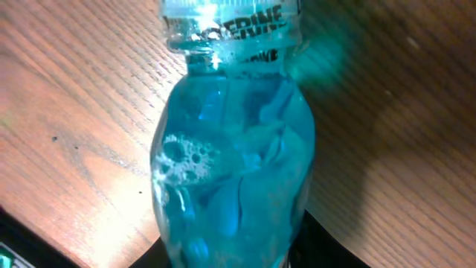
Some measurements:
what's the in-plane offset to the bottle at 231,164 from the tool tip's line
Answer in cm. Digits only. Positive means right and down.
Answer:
(0, -4)
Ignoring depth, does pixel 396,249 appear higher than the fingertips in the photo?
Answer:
no
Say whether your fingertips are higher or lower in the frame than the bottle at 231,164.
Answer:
lower
